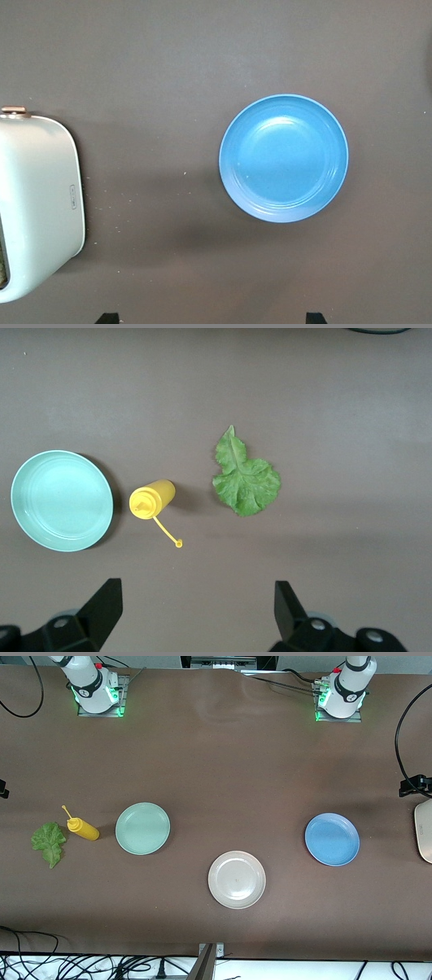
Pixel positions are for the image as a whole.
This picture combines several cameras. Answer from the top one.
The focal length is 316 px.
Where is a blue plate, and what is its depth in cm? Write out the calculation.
Location: (284, 158)
Endpoints: (219, 158), (348, 158)
Apparent span = 348 − 219 = 129 px
Real span ≈ 19.9 cm
Distance from the camera = focal length × real span / apparent span = 316 × 19.9 / 129 = 48.7 cm
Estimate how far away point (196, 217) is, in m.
0.529
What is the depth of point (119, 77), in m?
0.469
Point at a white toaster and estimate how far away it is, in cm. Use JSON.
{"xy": [28, 211], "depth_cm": 36.9}
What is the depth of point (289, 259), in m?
0.552
